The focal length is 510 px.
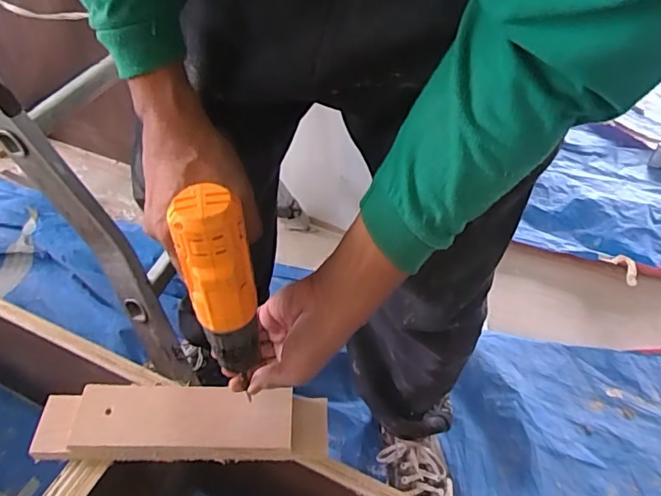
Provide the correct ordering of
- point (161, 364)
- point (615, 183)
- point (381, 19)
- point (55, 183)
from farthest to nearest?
point (615, 183)
point (161, 364)
point (55, 183)
point (381, 19)

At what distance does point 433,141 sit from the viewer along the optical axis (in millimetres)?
362

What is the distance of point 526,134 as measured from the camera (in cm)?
32.4

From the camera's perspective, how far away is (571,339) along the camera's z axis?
110.4 cm

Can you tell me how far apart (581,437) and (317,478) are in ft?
1.545

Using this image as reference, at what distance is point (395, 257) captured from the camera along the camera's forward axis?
410 millimetres

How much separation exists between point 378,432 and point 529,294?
1.691 feet

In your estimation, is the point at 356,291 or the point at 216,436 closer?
the point at 356,291

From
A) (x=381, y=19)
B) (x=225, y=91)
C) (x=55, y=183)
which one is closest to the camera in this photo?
(x=381, y=19)

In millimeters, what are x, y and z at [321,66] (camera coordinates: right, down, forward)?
(-8, -166, 471)

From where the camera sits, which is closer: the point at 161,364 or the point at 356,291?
the point at 356,291

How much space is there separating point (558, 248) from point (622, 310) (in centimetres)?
19.1

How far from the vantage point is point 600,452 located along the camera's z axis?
902 mm

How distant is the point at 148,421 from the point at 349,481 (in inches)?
8.54

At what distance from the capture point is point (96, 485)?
518 mm

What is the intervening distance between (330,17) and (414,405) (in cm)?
55.8

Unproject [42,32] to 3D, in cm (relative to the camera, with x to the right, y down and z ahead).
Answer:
(-64.9, -48.3, 115.8)

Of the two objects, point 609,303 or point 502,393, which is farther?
point 609,303

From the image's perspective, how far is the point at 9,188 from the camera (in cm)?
120.6

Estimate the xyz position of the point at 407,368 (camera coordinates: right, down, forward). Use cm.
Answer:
(10.8, 16.8, 71.9)

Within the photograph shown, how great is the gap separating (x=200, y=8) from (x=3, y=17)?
0.907m

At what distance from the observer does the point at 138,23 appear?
1.193 feet

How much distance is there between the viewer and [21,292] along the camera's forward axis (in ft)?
3.419
